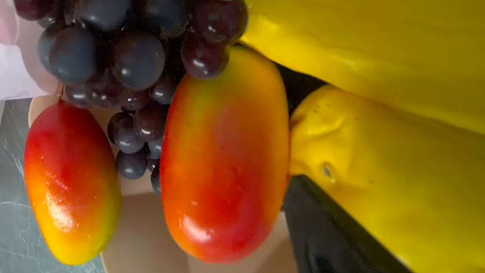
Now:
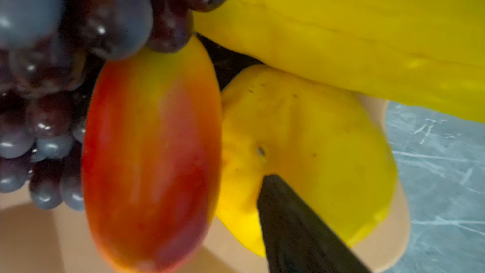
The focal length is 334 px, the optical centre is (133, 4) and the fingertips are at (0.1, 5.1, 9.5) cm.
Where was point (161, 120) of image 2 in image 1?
[204, 134]
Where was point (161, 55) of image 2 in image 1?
[206, 80]
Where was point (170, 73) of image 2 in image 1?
[215, 94]
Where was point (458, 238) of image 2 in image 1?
out of view
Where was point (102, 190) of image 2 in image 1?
[167, 185]
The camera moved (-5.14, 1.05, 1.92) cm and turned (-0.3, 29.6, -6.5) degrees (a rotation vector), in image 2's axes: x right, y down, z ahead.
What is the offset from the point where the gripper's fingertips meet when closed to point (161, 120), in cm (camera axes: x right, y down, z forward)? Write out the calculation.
Same point in image 1: (204, 134)
Lens distortion: small
Corrected for the turn = (204, 134) rotated by (0.3, -29.6, 6.5) degrees = (11, 134)
Shift in x = 11 - 161 = -150 px
Pixels from centre = 11 - 133 = -122 px
Depth = (focal length · move right - pixels from centre · move ahead) / shift = (334 · (-5.14) - (-122) · 1.92) / (-150) = (-1716.76 - (-234.24)) / (-150) = -1482.52 / (-150) = 9.9 cm
Right of the camera ≈ 0.8 cm
Down from the camera ≈ 3.2 cm
From the fingertips = (right, down, depth) - fingertips = (0.8, 3.2, 9.9) - (0.1, 5.1, 9.5) = (0.7, -1.9, 0.4) cm
Between the fingers? maybe
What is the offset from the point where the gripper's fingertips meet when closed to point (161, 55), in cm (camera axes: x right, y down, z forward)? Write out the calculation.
Same point in image 1: (206, 80)
Lens distortion: small
Corrected for the turn = (206, 80) rotated by (0.3, -29.6, 6.5) degrees = (20, 78)
Shift in x = 20 - 161 = -141 px
Pixels from centre = 20 - 133 = -113 px
Depth = (focal length · move right - pixels from centre · move ahead) / shift = (334 · (-5.14) - (-113) · 1.92) / (-141) = (-1716.76 - (-216.96)) / (-141) = -1499.8 / (-141) = 10.6 cm
Right of the camera = (x - centre x) · depth / focal length = (161 - 133) · 10.6 / 334 = 0.9 cm
Down from the camera = (y - centre y) · depth / focal length = (55 - 4) · 10.6 / 334 = 1.6 cm
From the fingertips = (right, down, depth) - fingertips = (0.9, 1.6, 10.6) - (0.1, 5.1, 9.5) = (0.8, -3.5, 1.1) cm
Between the fingers? no
